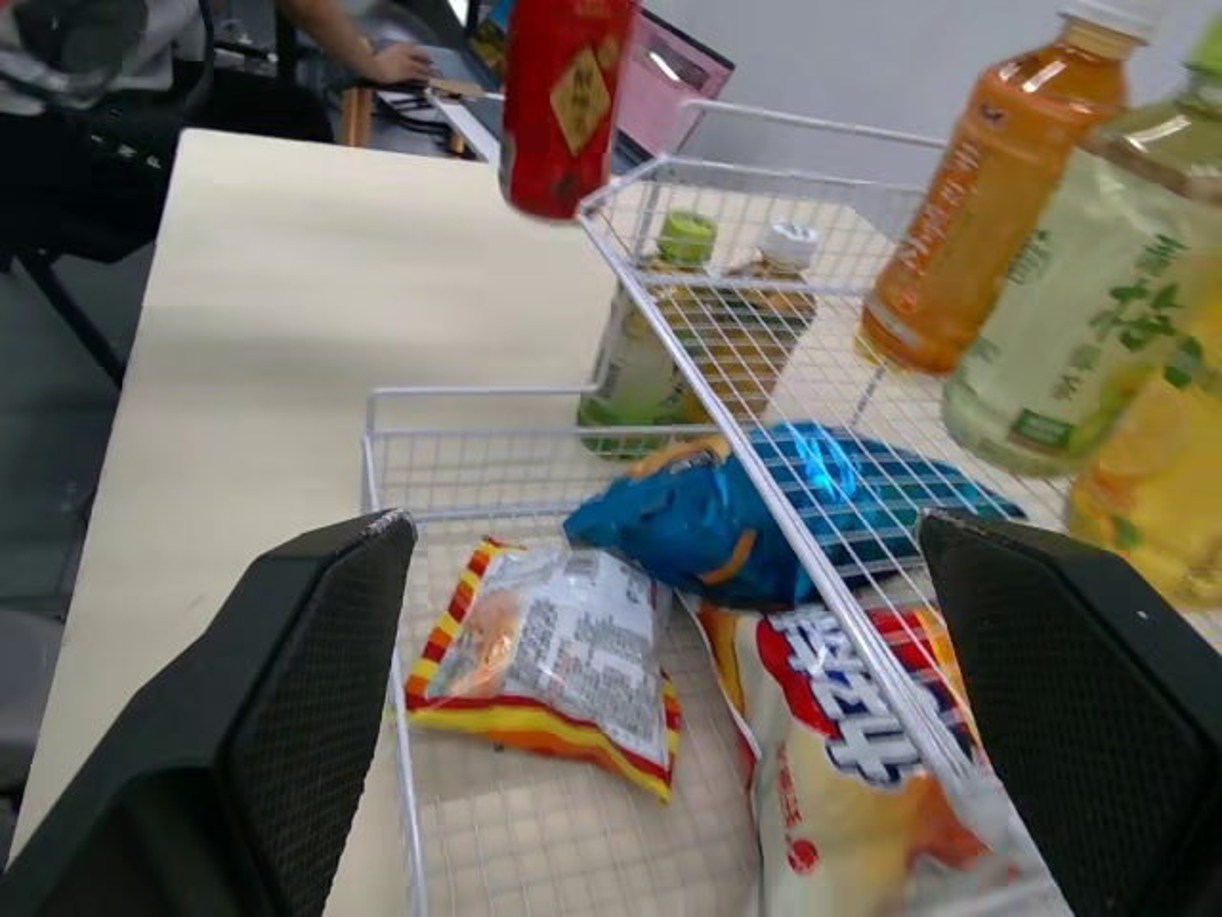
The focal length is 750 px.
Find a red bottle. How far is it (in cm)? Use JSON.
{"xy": [566, 42], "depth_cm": 28.7}
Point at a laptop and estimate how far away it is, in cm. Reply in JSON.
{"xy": [690, 77], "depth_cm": 123.4}
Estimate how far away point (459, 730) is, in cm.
27.6
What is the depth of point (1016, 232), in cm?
27.8
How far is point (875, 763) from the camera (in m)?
0.24
